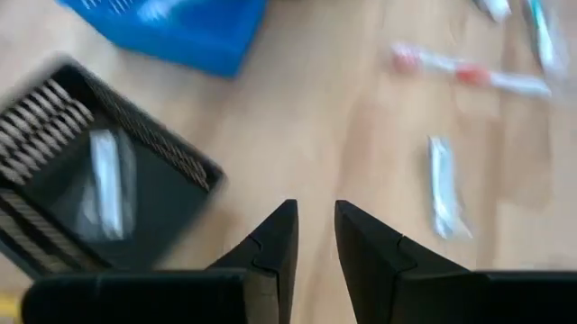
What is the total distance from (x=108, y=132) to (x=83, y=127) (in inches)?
1.37

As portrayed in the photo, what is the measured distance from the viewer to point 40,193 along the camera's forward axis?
8.81 inches

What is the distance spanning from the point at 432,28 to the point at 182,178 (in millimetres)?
294

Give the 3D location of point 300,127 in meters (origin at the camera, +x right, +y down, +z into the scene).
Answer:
(0.009, -0.033, 0.260)

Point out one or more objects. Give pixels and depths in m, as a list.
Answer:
- tube (106, 184): 0.221 m

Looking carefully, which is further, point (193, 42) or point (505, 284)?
point (193, 42)

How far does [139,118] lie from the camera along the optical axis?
203mm

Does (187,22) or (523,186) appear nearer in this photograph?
(523,186)

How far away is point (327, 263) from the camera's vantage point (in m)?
0.223

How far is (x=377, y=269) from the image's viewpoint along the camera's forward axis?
66mm

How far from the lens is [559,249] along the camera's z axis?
9.36 inches

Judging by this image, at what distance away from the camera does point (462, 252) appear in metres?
0.232

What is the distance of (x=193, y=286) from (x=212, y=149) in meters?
0.222

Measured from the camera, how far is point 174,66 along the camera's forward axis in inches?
10.75

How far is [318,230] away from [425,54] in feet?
0.694

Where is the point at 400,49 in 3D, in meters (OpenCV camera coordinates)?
(0.111, -0.116, 0.293)

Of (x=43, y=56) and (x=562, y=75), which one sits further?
(x=562, y=75)

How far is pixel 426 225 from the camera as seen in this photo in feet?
0.779
